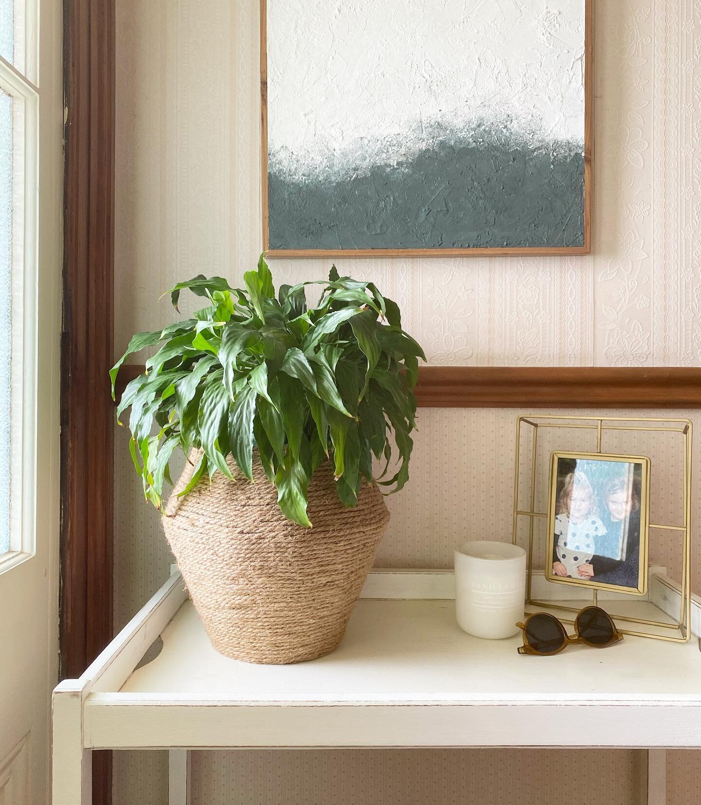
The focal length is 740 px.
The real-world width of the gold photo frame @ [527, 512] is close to 23.3 cm.
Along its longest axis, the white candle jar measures 11.4 cm.
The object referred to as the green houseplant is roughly 41.2 cm long.
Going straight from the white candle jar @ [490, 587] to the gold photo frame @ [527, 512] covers 15.3 cm.
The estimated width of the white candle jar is 8.1 cm.
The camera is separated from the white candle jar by 86.3 cm.
